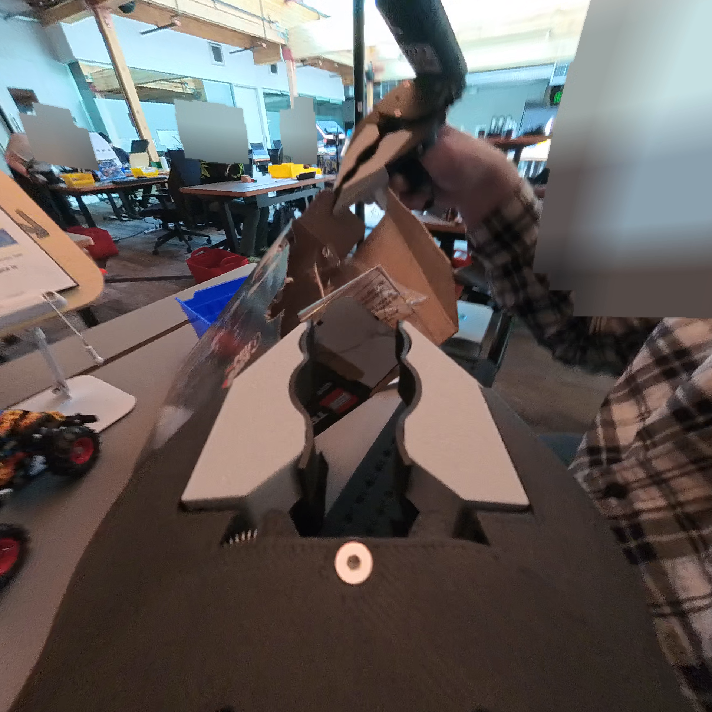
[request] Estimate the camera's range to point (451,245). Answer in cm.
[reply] 167.1 centimeters.
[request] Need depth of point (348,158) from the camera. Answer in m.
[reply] 0.301 meters.
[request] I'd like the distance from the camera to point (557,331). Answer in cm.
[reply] 39.0 centimeters.
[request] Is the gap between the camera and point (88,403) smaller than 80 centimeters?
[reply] Yes.
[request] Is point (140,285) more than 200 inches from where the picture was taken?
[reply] No.
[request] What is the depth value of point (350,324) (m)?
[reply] 0.176 meters.
